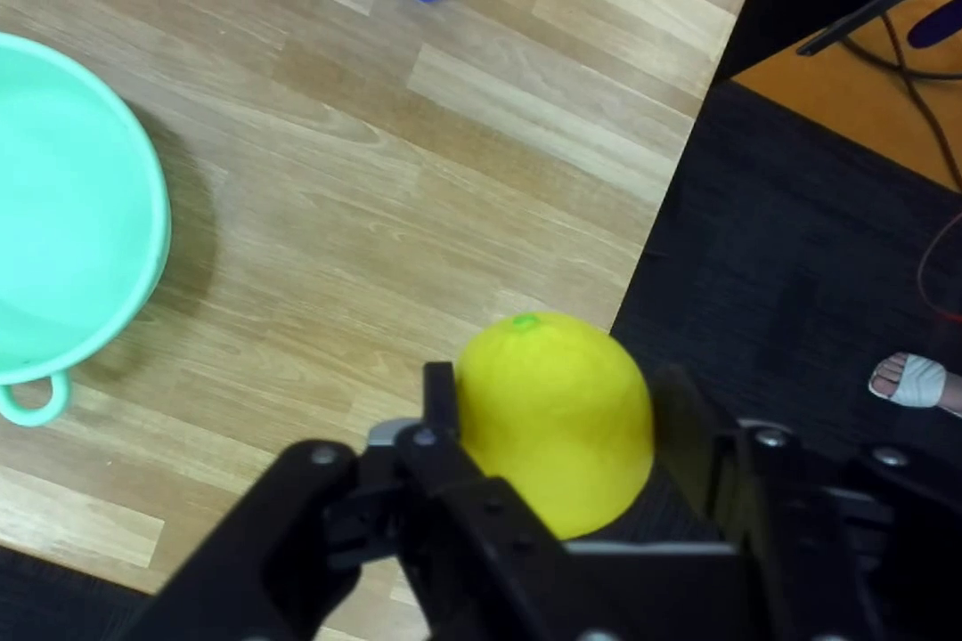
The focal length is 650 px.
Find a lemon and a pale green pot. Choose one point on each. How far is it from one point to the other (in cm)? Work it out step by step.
Lemon: at (551, 436), depth ≈ 15.6 cm
Pale green pot: at (17, 206), depth ≈ 33.5 cm
Difference across the image ≈ 25.8 cm
Depth difference = 33.5 − 15.6 = 17.9 cm
Total distance = √(difference across the image² + depth difference²) = √(25.8² + 17.9²) = 31.4 cm
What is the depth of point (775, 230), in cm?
122.3
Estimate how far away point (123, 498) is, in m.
0.35
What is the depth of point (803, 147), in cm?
122.2
